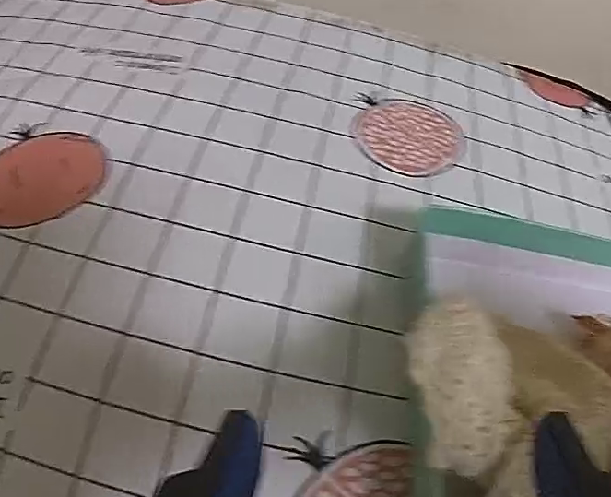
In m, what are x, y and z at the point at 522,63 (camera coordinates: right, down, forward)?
(0.172, -0.154, 0.420)

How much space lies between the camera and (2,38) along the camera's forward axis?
12.59 inches

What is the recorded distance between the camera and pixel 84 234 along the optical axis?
0.768ft

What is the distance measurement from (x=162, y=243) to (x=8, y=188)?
8.6cm

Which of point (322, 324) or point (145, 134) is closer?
point (322, 324)

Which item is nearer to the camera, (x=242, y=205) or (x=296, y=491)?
(x=296, y=491)

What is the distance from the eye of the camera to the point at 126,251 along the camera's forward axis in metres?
0.23

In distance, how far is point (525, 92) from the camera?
371 mm

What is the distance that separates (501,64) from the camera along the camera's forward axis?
0.39 metres

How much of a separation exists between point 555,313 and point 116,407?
0.19 meters

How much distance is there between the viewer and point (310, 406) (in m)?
0.20

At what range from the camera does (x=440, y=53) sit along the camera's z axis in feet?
1.25

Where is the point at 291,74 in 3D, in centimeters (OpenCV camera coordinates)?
(-1.0, -10.5, 33.2)

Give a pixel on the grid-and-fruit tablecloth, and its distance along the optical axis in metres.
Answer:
[120, 234], 0.238 metres

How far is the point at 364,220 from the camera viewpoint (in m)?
0.27

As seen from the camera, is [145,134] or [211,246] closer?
[211,246]

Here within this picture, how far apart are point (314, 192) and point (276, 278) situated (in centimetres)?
5.5

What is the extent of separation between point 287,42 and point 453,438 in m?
0.28
